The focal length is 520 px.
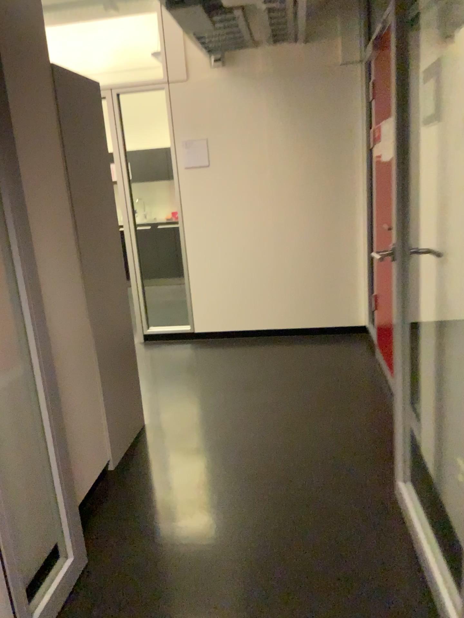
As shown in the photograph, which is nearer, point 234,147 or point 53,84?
point 53,84

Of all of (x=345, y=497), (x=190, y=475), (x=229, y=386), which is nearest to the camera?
(x=345, y=497)

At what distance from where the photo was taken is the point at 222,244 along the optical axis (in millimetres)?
4375

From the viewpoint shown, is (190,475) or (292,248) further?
(292,248)

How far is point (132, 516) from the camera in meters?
2.18

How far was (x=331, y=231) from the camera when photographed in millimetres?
4242

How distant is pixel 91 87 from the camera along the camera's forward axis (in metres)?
2.52

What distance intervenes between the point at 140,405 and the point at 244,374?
936 mm

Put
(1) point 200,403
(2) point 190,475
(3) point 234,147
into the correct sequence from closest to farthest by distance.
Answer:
(2) point 190,475 → (1) point 200,403 → (3) point 234,147

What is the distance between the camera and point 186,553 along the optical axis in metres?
1.94

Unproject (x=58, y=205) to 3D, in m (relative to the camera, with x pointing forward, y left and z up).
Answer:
(2.10, 0.70, 0.40)

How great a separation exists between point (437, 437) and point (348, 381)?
1.39m

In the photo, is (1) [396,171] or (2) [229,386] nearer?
(1) [396,171]

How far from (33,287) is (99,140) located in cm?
118

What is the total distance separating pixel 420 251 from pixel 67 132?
5.17 feet

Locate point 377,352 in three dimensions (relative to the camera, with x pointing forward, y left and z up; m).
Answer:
(3.50, -0.99, -0.34)

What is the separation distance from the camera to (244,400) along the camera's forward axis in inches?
128

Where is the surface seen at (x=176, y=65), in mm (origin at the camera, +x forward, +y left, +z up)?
(4062, 429, 1865)

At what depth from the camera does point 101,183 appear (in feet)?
8.42

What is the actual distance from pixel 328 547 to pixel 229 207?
295 cm

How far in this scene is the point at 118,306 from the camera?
274 cm

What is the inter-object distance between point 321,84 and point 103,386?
9.40ft

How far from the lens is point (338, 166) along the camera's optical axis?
4.11m
